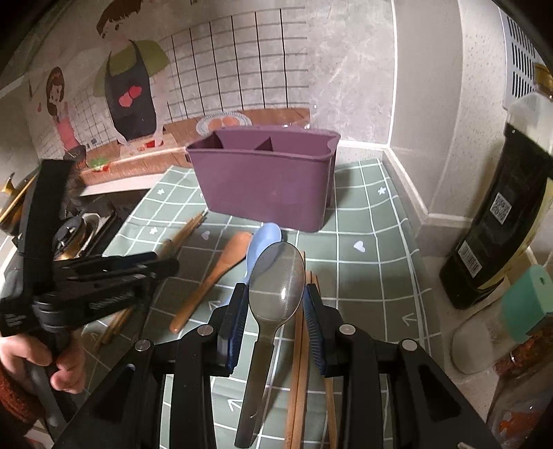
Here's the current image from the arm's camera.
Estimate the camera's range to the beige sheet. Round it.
I don't see the beige sheet anywhere in the frame.

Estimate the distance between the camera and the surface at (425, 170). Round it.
I'd say 20 centimeters.

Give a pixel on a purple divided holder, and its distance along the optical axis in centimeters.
(266, 187), 24 centimeters

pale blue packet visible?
No

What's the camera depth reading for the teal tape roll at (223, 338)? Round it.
No teal tape roll in view, so I can't say.

